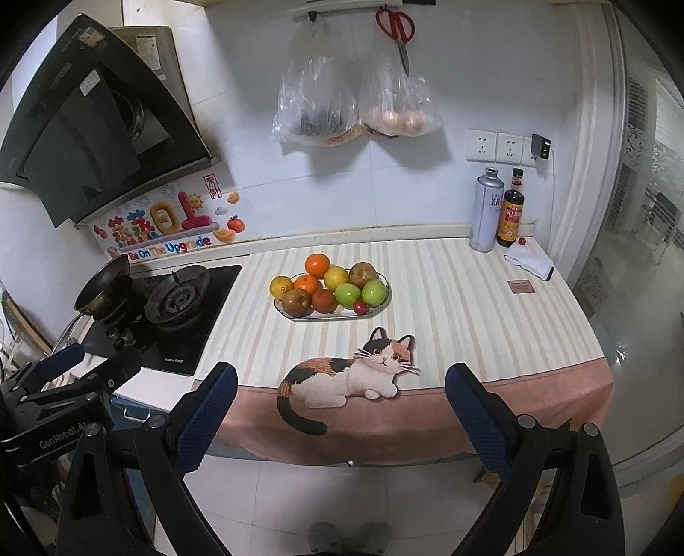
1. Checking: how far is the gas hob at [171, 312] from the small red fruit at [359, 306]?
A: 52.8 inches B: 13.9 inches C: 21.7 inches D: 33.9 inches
C
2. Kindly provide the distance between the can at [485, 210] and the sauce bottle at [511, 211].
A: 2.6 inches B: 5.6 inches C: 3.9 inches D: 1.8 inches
C
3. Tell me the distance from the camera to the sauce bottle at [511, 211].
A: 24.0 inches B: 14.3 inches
A
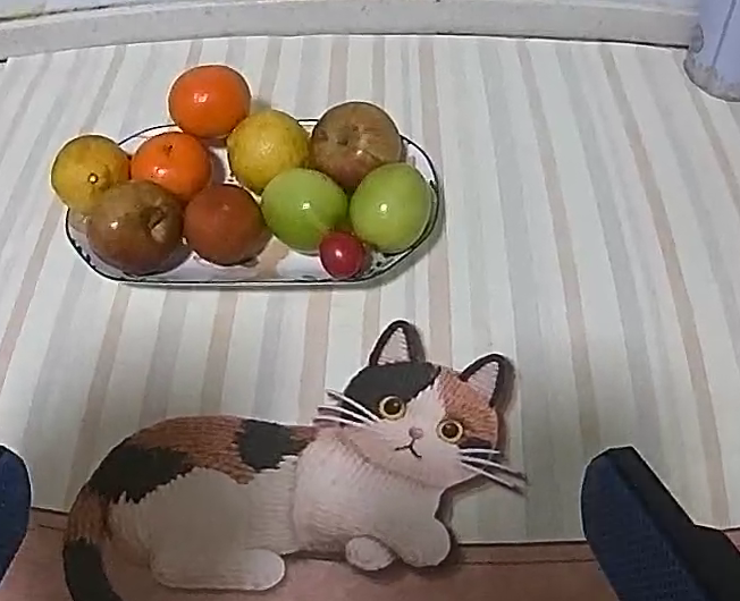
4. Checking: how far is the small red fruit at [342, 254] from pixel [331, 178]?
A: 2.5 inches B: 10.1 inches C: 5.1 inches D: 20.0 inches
A
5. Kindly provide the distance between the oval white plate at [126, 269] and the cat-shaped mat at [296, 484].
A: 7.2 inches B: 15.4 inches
A
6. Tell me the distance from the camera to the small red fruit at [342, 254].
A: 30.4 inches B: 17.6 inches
B
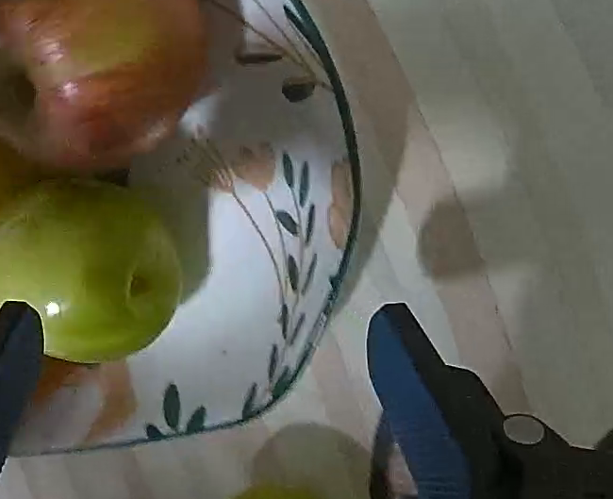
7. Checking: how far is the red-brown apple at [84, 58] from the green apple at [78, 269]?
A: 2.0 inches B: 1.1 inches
A
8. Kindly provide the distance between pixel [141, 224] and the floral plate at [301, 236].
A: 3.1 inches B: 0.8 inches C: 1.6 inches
C
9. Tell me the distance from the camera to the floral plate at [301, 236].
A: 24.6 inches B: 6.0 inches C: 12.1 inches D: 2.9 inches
B
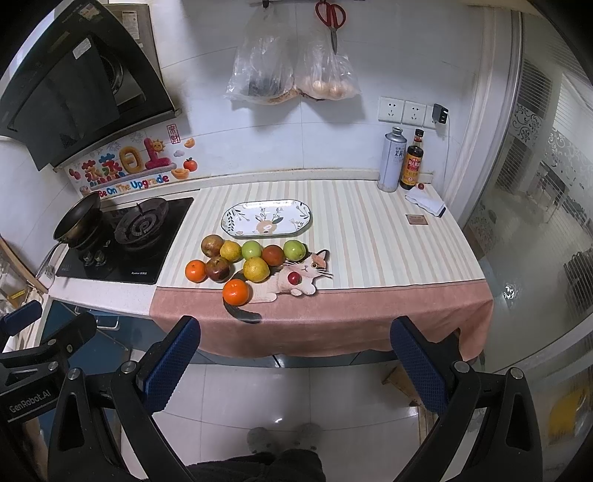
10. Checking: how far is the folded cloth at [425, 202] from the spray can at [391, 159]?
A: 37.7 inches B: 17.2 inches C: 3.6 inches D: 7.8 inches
D
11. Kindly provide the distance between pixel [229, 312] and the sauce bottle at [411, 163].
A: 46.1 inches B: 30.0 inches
B
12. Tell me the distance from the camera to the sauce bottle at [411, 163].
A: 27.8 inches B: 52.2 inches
A
